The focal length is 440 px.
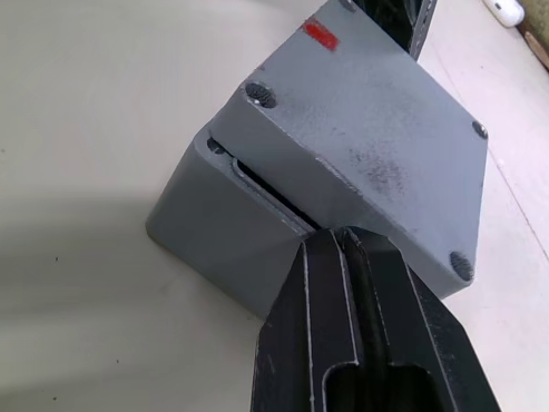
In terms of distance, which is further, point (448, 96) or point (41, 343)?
point (448, 96)

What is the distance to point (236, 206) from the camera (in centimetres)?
10.5

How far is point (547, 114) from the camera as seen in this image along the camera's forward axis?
0.416 meters

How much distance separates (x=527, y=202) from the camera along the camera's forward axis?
0.291 meters

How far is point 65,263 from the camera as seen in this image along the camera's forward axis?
0.365ft

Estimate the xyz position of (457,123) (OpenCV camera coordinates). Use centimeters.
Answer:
(6.1, -2.7, 14.3)

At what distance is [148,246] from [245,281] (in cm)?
2.9

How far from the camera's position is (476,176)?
13.1cm

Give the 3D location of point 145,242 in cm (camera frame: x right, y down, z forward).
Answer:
(-3.7, 1.0, 12.5)

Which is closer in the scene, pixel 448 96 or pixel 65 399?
pixel 65 399

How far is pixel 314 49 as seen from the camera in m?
0.121

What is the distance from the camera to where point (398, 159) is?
0.112m

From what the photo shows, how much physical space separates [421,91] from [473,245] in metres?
0.056

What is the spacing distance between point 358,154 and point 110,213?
0.070 meters

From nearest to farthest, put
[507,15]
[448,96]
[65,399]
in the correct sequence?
[65,399] < [448,96] < [507,15]

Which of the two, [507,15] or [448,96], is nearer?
[448,96]

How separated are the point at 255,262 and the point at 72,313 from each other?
46 mm

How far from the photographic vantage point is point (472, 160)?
0.135m

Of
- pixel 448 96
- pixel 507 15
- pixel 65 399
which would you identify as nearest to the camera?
pixel 65 399

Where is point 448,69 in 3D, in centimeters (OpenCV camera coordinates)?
(13.0, -10.2, 32.4)

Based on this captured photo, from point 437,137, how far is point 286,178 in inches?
2.25

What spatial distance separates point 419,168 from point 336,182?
0.031m

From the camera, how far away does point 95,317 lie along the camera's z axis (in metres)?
0.108
